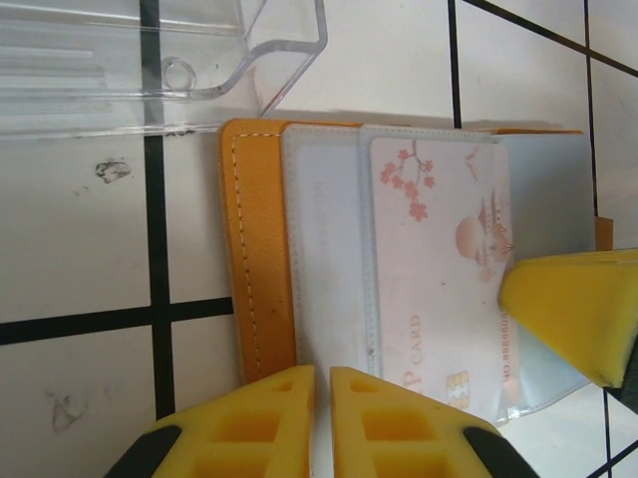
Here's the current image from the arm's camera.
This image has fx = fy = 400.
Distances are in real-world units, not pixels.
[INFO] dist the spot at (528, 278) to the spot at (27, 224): 127 mm
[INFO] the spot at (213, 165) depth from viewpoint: 90 mm
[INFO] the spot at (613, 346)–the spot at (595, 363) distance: 6 mm
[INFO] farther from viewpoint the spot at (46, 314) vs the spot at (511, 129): the spot at (511, 129)
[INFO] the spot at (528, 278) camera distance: 119 mm
